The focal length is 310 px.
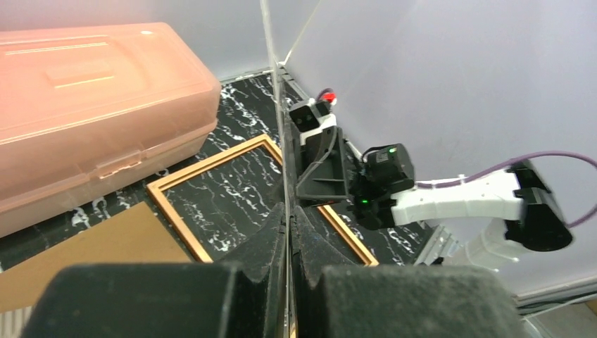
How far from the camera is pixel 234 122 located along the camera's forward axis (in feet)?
2.652

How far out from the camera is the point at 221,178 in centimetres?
69.1

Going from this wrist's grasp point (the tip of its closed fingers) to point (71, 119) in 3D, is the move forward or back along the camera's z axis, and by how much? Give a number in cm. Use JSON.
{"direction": "forward", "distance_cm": 23.8}

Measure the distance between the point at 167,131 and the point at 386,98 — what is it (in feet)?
2.106

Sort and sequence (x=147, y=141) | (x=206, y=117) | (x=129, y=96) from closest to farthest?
(x=129, y=96), (x=147, y=141), (x=206, y=117)

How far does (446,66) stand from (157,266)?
886 millimetres

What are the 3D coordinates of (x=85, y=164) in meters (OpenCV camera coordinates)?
(-0.302, -0.011, 0.439)

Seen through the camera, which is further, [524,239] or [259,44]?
[259,44]

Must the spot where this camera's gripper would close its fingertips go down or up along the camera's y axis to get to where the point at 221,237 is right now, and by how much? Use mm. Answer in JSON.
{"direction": "down", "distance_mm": 114}

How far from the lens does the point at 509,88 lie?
2.311ft

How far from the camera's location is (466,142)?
2.657ft

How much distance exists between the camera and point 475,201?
0.443 m

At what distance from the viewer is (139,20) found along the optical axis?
0.568 metres

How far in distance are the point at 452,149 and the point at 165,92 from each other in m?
0.741

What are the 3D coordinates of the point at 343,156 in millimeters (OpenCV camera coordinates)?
(66, -20, 403)

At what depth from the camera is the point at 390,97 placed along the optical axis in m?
0.895

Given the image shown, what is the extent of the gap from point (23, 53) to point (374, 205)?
0.546m

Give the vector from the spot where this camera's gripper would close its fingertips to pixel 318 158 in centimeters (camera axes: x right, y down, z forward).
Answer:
(3.4, -3.4, 22.8)

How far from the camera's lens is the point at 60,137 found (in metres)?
0.382

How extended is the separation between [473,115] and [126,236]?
83.5 cm

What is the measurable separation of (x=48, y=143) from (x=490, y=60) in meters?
0.868

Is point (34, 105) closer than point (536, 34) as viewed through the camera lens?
Yes

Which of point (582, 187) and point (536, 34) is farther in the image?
point (582, 187)

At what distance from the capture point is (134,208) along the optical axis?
56.4 cm

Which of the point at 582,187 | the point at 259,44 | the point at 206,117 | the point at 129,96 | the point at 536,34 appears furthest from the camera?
the point at 259,44

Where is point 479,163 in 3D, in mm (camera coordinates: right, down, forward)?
(501, -22, 809)

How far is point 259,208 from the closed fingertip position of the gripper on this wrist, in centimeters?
55.1
